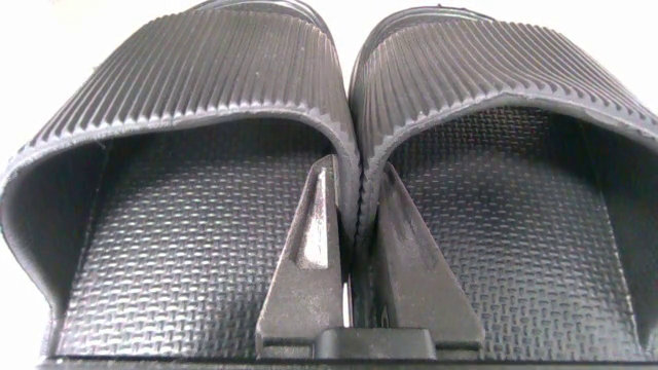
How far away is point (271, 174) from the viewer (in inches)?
5.27

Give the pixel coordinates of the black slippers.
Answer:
[227,134]

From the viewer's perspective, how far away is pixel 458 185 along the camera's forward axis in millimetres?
136

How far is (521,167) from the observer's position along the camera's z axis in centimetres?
14.4

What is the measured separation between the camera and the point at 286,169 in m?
0.134
